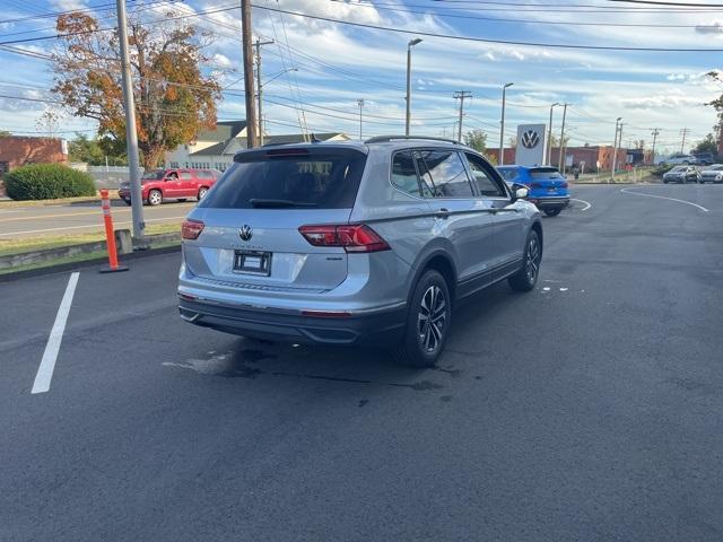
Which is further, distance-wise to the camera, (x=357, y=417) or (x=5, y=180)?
(x=5, y=180)

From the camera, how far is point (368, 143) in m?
4.31

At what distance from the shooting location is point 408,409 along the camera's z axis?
396 centimetres

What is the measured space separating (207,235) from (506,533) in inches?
117

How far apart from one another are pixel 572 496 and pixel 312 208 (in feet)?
7.86

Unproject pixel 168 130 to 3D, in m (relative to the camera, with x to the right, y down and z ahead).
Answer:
(-13.53, -9.88, 39.88)

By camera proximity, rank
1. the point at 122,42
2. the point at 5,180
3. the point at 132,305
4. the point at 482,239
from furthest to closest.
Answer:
the point at 5,180
the point at 122,42
the point at 132,305
the point at 482,239

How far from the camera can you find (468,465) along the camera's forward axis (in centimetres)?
322

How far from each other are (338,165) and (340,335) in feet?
4.10

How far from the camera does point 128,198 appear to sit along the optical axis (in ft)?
86.0

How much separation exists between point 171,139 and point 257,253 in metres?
40.2

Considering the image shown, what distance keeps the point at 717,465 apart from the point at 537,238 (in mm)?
4724

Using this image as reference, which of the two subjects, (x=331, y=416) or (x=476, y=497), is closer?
(x=476, y=497)

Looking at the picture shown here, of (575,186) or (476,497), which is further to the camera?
(575,186)

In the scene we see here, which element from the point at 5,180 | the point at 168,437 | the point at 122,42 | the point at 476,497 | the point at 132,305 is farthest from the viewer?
the point at 5,180

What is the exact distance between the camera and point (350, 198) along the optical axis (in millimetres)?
3951

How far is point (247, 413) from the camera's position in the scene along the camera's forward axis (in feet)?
12.9

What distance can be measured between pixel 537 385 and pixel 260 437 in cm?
213

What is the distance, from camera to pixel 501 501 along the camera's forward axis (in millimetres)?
2879

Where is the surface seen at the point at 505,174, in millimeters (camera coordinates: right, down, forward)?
(4612, -3092, 18172)

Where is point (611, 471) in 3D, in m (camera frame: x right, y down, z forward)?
(1.39, 1.11, 3.15)

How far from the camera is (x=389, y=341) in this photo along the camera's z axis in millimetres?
4184

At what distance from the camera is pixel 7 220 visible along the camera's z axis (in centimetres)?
2008
